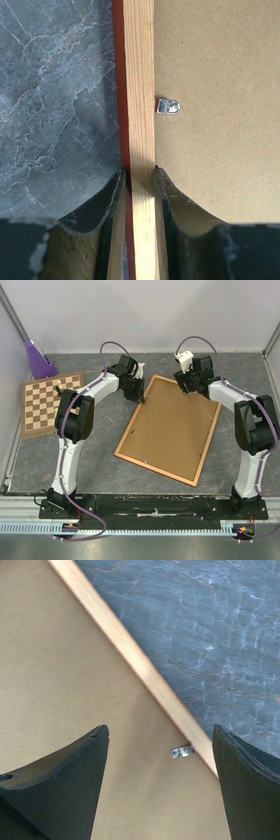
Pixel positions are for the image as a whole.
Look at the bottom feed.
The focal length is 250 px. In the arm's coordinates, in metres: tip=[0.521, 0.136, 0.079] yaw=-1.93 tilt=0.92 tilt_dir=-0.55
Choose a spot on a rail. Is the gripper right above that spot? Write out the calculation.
Rail: at (124, 647)
Going straight down, the gripper lands at: (141, 721)
Error right in the picture ≈ -0.016 m
Error up in the picture ≈ 0.059 m
Picture right, in the arm's axes = (cos(yaw), sin(yaw)) = (cos(-1.93), sin(-1.93)) = (-0.352, -0.936)
Picture up, in the arm's axes = (-sin(yaw), cos(yaw)) = (0.936, -0.352)
Move = error right × picture right + error up × picture up = -0.016 × (-0.352, -0.936) + 0.059 × (0.936, -0.352) = (0.061, -0.006) m
New position = tip + move = (0.521, 0.136) + (0.061, -0.006) = (0.582, 0.130) m
Distance to move = √(0.061² + (-0.006)²) = 0.061 m
Lined up (within 0.02 m)? 0.061 ≥ 0.02, so no
